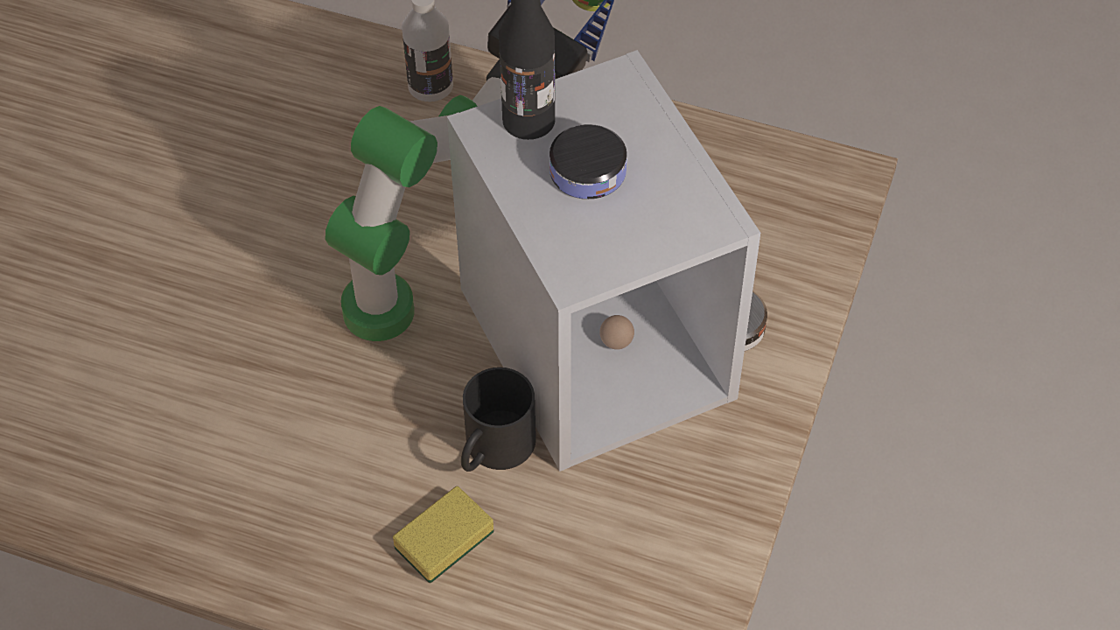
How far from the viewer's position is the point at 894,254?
336.3 centimetres

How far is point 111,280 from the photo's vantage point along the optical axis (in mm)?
2362

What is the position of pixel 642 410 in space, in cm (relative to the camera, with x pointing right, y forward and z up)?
(10.0, 222.6, -11.6)

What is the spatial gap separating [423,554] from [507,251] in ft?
1.189

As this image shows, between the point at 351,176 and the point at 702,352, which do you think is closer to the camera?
the point at 702,352

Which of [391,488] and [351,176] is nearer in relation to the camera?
[391,488]

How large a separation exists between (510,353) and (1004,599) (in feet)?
3.779

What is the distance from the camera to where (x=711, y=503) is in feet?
7.113

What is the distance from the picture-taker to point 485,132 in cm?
206.7

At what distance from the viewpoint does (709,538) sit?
7.025ft

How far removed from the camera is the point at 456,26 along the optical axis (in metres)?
3.701

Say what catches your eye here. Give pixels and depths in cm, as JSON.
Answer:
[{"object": "mug", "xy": [498, 408], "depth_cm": 223.4}, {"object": "sponge", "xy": [443, 534], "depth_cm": 211.3}]

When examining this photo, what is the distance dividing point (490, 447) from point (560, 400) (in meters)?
0.135

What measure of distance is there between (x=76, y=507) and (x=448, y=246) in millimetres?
577

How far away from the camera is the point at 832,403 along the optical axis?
3.176 m

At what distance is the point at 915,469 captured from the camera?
309.9 cm

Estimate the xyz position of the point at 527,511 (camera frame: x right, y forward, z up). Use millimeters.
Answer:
(-39, 2163, -232)
